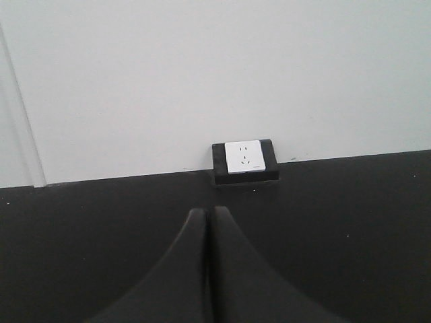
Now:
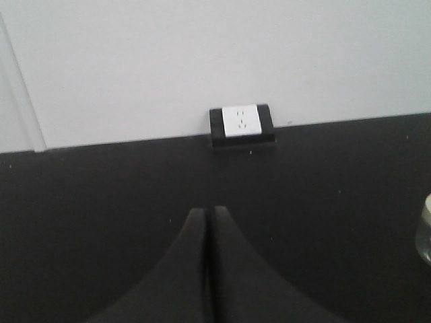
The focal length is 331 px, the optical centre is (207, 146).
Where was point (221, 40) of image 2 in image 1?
[224, 78]
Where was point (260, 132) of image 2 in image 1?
[263, 168]
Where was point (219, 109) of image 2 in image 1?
[222, 144]
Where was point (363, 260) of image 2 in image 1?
[375, 312]
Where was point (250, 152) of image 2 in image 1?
[254, 190]
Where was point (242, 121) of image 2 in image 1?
[245, 157]
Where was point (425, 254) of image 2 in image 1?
out of view
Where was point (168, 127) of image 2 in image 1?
[170, 162]
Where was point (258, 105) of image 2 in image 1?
[262, 141]
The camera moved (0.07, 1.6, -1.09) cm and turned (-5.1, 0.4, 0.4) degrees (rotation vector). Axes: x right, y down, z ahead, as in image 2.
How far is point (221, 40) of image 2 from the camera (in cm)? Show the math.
Same point in image 1: (224, 78)
Lens distortion: small
Without the rotation = (224, 78) rotated by (5.1, -0.4, -0.4) degrees = (221, 47)
Shift in y = 47 - 40 = 7 px, too small to triangulate
Estimated depth: about 74.9 cm
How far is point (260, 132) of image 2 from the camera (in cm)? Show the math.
Same point in image 1: (263, 168)
Lens distortion: small
Without the rotation = (263, 168) rotated by (5.1, -0.4, -0.4) degrees = (261, 138)
Shift in y = 138 - 132 = 6 px, too small to triangulate
Estimated depth: about 76.8 cm
